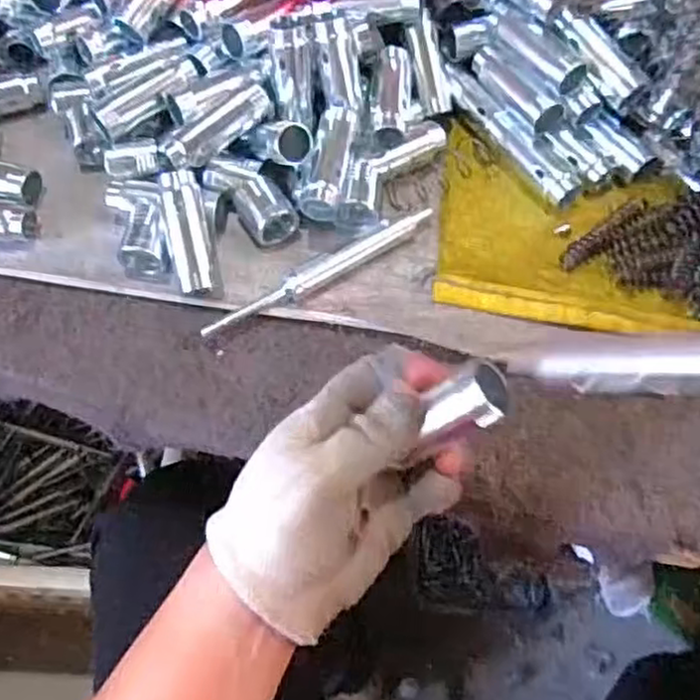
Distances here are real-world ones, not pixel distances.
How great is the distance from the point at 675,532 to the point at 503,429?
9.4 cm

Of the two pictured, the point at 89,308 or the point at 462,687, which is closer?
the point at 89,308

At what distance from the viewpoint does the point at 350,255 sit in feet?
1.374

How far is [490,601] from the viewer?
883 mm

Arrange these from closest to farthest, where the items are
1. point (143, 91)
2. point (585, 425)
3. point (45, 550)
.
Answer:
point (585, 425)
point (143, 91)
point (45, 550)

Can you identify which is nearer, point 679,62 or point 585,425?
point 585,425

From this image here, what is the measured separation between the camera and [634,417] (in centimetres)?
38.9

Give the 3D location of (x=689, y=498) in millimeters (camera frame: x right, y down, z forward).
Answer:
(170, 74, 368)

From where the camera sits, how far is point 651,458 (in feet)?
1.240

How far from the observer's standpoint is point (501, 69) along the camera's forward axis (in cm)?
45.3

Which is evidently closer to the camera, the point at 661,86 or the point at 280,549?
the point at 280,549

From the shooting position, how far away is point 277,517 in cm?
27.0

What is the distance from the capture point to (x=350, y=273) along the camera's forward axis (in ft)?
1.388

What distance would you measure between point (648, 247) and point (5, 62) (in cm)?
45.1

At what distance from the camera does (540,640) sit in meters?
0.886

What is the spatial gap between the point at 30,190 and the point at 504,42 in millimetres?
315

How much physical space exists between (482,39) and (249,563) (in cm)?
36.8

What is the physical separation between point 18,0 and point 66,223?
0.556ft

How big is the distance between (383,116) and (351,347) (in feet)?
0.468

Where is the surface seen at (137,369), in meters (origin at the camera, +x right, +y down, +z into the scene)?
(-0.119, 0.011, 0.393)

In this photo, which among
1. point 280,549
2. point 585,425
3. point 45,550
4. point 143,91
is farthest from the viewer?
point 45,550

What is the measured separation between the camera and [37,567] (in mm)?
717

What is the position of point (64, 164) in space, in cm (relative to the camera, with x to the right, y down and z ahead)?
(-18.7, -12.2, 44.7)
